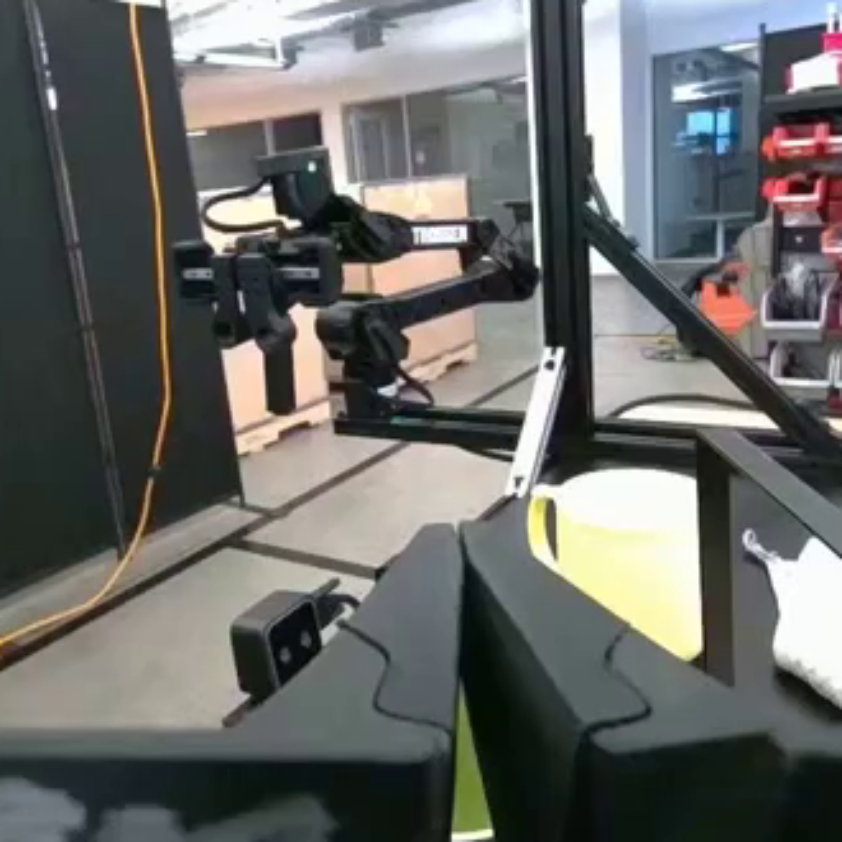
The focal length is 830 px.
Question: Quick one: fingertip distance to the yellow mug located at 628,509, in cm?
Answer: about 34.9cm

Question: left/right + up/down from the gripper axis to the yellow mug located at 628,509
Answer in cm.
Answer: right by 12.4cm, down by 14.3cm

